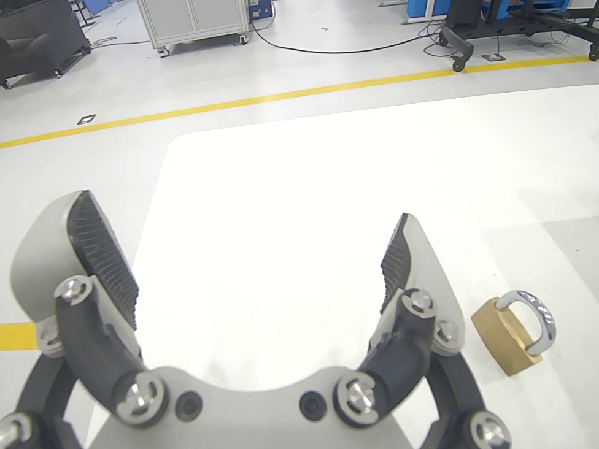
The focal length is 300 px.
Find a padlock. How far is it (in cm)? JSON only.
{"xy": [499, 328], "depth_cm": 19.2}
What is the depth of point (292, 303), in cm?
25.6
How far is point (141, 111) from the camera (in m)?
2.17
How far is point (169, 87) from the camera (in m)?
2.40
